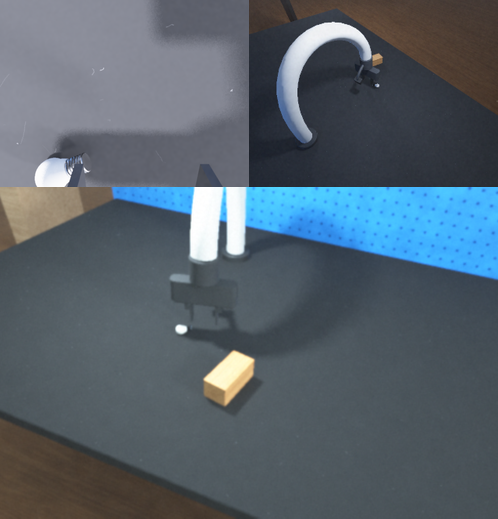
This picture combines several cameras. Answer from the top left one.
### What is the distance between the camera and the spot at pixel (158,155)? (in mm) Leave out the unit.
119

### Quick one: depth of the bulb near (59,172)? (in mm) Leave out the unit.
105

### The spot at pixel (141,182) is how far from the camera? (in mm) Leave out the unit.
129

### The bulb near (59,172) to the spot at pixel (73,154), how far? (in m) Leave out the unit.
0.016

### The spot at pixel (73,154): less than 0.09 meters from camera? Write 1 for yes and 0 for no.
0

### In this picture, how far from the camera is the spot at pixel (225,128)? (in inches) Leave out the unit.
4.4

